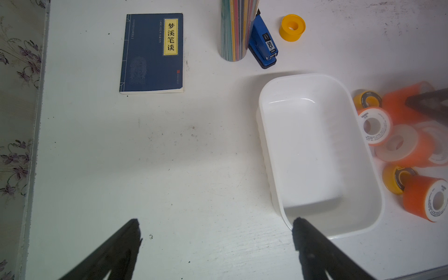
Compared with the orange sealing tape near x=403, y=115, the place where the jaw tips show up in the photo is lower.
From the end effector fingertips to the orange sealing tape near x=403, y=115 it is 406 mm.
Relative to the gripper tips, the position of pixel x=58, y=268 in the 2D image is lower.
